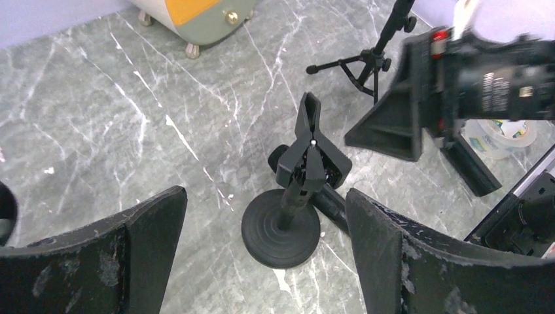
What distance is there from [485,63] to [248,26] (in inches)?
18.39

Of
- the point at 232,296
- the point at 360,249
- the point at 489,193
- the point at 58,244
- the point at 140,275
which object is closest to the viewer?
the point at 58,244

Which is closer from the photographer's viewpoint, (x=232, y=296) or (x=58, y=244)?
(x=58, y=244)

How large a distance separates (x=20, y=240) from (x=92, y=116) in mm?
196

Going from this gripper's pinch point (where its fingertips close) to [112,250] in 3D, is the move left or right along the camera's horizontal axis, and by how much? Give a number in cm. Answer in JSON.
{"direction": "left", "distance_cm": 4.3}

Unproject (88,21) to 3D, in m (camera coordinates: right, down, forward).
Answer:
(-0.360, -0.263, 0.533)

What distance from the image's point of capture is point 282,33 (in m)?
0.576

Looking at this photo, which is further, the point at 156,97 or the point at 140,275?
the point at 156,97

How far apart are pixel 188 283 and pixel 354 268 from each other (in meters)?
0.220

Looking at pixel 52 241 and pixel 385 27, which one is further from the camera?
pixel 385 27

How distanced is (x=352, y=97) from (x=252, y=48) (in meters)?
0.214

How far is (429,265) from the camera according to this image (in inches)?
2.63

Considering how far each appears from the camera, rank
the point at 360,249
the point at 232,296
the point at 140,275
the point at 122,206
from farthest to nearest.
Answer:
the point at 122,206, the point at 232,296, the point at 360,249, the point at 140,275

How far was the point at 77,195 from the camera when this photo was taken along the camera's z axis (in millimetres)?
388

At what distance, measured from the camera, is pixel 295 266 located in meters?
0.377

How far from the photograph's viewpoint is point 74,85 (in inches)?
18.39

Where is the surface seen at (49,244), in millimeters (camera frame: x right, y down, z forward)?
(-60, 23, 74)

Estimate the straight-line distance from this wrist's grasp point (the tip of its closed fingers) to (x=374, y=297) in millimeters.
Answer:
71

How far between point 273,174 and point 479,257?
14.81 inches

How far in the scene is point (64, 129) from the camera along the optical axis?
42.9cm

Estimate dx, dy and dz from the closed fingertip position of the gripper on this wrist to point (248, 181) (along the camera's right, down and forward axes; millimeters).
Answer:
(-36, 17, 275)

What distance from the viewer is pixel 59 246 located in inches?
2.79

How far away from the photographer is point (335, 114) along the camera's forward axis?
0.498 meters

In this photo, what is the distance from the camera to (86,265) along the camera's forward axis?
0.234ft

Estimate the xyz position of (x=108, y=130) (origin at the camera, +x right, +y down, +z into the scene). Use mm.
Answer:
(-261, -44, 437)

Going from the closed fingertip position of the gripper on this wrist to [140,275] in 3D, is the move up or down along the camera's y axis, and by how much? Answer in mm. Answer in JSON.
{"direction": "down", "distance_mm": 24}
